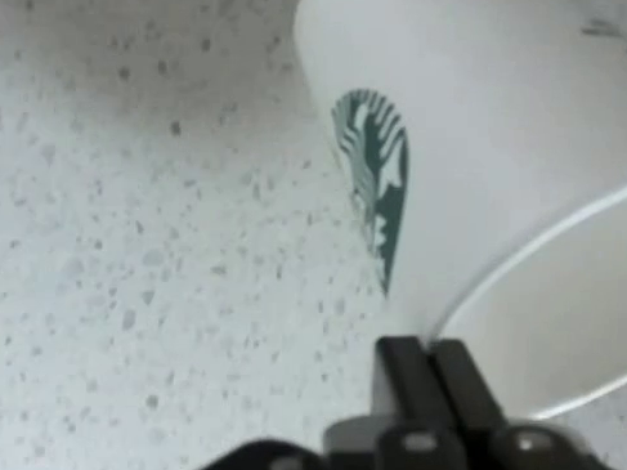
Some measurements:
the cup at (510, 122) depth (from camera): 6.4 in.
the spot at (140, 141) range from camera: 10.0 in.
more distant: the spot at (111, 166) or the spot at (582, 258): The spot at (111, 166).
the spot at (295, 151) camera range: 10.3 in.
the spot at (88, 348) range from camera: 9.8 in.
